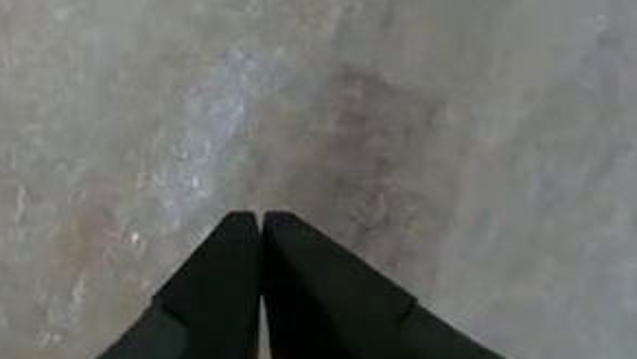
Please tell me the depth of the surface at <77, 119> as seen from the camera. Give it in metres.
0.155 m
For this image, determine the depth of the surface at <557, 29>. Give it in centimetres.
20.8 cm
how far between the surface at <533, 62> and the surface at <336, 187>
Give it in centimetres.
6.8 cm
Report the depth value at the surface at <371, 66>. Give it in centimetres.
18.4 cm
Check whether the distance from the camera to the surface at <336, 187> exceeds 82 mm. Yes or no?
yes
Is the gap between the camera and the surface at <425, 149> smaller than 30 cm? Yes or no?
yes
